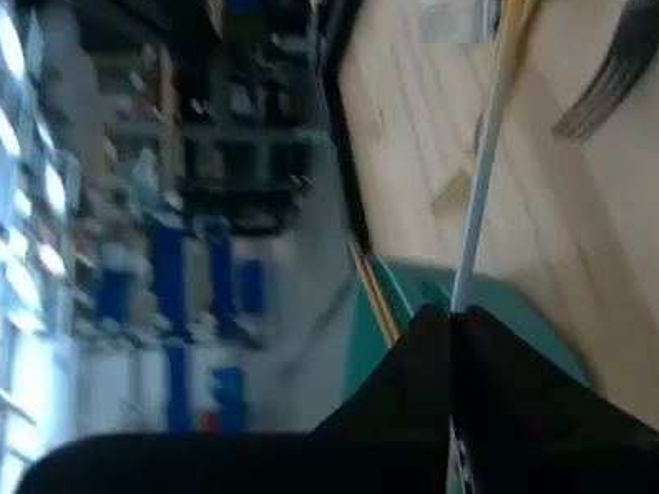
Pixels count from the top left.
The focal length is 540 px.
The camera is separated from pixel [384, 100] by 48.3 cm.
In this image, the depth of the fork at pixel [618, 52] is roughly 21.7 cm.
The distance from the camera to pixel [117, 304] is 431.7 cm.
